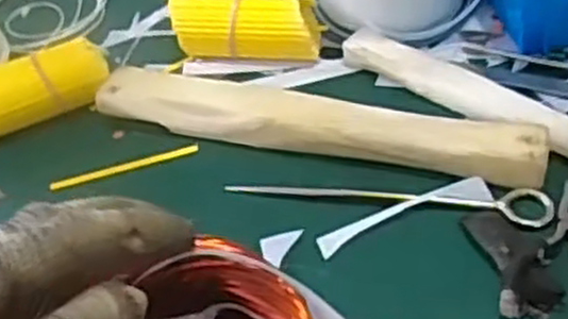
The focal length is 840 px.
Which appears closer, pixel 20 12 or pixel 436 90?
pixel 436 90

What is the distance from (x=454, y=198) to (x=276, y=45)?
0.691 ft

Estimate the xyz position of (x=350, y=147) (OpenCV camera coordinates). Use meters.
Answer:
(0.047, -0.009, 0.585)

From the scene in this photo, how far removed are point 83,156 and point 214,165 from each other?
104 millimetres

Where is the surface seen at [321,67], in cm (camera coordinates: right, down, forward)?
(3.1, -7.5, 67.9)

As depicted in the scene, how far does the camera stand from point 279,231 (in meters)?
0.56

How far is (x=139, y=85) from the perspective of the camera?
642 millimetres

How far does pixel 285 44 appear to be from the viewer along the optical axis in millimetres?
679

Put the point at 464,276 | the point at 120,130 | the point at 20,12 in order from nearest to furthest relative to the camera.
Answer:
the point at 464,276, the point at 120,130, the point at 20,12

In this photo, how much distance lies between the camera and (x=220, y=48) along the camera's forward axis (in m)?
0.69

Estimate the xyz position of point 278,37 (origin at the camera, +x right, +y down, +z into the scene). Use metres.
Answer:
(-0.005, -0.099, 0.677)

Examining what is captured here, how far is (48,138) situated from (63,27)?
15.1 centimetres

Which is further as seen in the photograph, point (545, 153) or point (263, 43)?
point (263, 43)

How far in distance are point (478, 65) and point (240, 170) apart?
0.21 meters

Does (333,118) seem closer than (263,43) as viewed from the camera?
Yes

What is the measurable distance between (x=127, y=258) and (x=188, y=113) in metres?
0.35

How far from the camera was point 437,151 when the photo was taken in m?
0.56

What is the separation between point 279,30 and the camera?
2.213ft

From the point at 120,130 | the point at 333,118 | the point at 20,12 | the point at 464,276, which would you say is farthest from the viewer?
the point at 20,12

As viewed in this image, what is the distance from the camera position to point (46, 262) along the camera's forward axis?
0.866 feet

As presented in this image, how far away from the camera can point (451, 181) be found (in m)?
0.56

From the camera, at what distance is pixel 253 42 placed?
683 millimetres

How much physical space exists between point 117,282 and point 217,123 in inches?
13.51
